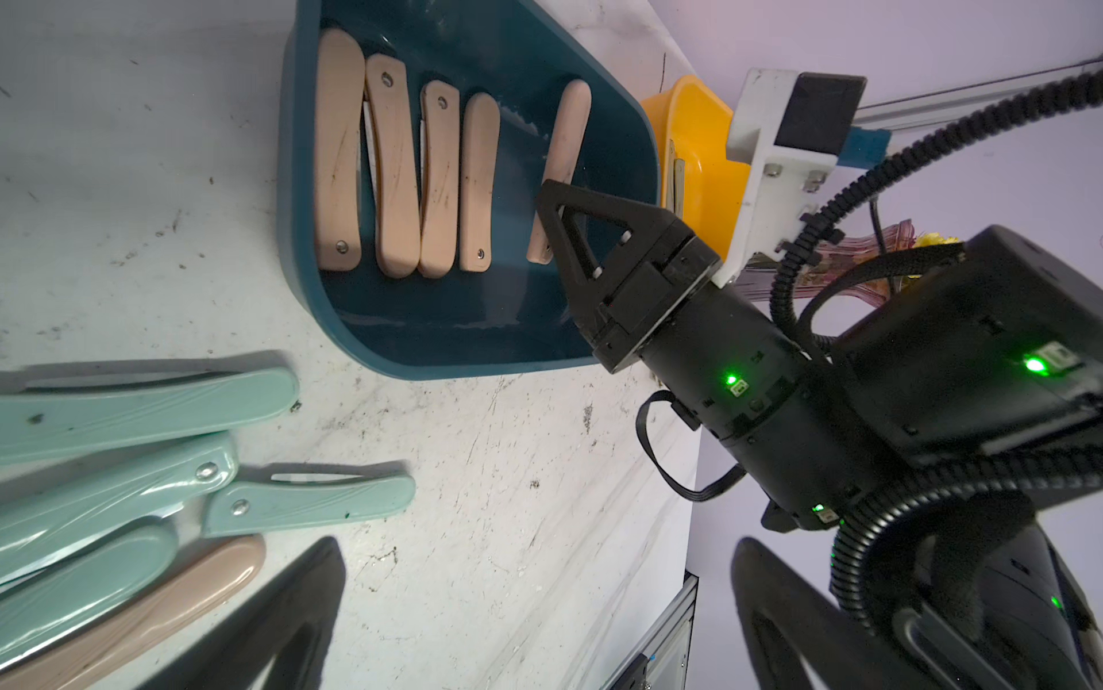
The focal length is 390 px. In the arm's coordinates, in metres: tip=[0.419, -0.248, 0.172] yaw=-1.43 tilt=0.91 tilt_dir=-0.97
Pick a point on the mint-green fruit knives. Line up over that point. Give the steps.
Mint-green fruit knives: at (137, 406)
Where the gripper would land: (314, 424)
Error right in the picture ≈ -0.060 m
Error up in the picture ≈ 0.023 m
Picture right, in the arm's axes = (cos(yaw), sin(yaw)) = (cos(-1.43), sin(-1.43)) = (0.140, -0.990)
Picture up, in the arm's axes = (-sin(yaw), cos(yaw)) = (0.990, 0.140)
Move = error right × picture right + error up × picture up = -0.060 × (0.140, -0.990) + 0.023 × (0.990, 0.140) = (0.014, 0.063) m
Target = tip + move = (0.419, -0.248) + (0.014, 0.063) = (0.433, -0.185) m
Length of the move = √(0.014² + 0.063²) = 0.065 m
Lined up before moving (within 0.02 m)? 0.065 ≥ 0.02, so no
